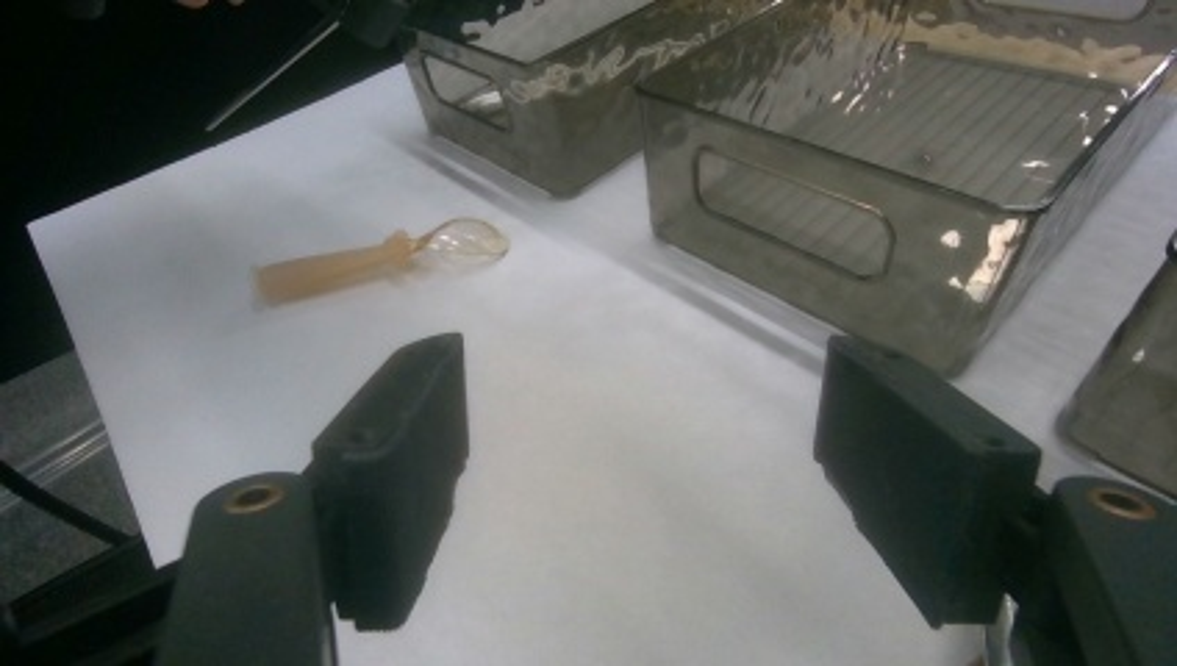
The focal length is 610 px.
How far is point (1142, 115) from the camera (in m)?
0.218
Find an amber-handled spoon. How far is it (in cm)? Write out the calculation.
Position in the image: (464, 242)
Edges: (256, 284), (500, 234)
Size in the image = √((500 - 256)² + (284 - 234)²) = 249 px
True size ≈ 12.5 cm
Distance from the camera = focal length · true size / size in the image = 610 · 12.5 / 249 = 30.6 cm
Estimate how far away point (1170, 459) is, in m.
0.171
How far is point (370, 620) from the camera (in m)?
0.071
